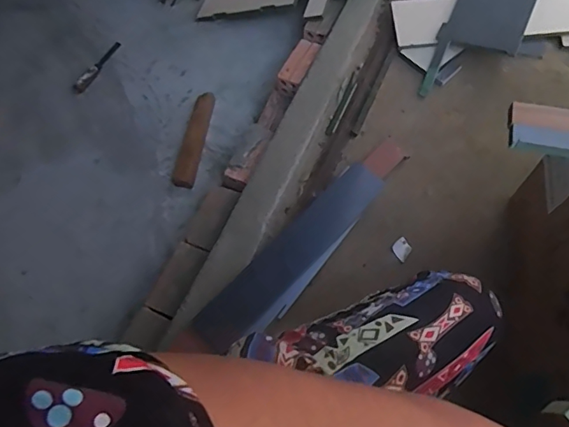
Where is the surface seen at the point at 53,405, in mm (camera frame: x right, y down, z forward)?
(-75, 62, 166)

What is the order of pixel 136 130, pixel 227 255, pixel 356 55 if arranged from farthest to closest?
pixel 136 130 → pixel 356 55 → pixel 227 255

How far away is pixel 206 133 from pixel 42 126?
1.719 feet

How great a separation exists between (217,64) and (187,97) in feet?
0.512

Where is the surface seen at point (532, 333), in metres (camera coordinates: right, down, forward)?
(0.450, 0.218, 0.839)

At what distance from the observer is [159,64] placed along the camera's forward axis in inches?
64.52

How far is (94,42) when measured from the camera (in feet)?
5.582

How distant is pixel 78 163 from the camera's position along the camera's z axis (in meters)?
1.529

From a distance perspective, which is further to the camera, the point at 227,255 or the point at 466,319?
the point at 227,255

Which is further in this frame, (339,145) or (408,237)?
(339,145)

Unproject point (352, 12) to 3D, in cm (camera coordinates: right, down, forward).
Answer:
(20.6, -61.3, 140.4)

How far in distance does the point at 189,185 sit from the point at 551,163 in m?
0.965

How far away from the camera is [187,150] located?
1.489 m

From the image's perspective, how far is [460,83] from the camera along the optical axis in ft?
4.260

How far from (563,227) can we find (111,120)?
133.9cm

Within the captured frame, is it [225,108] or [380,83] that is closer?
[380,83]

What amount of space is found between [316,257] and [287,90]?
555 mm

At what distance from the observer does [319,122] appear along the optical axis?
4.128ft

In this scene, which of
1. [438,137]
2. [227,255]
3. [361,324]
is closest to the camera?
[361,324]

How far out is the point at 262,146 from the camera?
1265 millimetres

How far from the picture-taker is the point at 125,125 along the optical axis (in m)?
1.567

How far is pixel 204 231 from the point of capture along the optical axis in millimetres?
1214

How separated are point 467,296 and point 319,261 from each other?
0.581m
